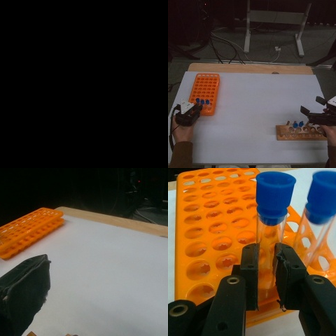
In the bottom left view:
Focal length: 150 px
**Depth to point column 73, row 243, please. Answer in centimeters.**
I'd say 46.9 cm.

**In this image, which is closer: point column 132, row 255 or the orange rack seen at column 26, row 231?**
Should be point column 132, row 255.

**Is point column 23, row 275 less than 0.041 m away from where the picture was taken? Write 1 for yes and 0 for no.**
0

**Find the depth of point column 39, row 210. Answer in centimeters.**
That's 59.9 cm.

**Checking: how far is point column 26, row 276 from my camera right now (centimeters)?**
Roughly 7.4 cm.

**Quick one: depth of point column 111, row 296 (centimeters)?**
Looks like 29.3 cm.

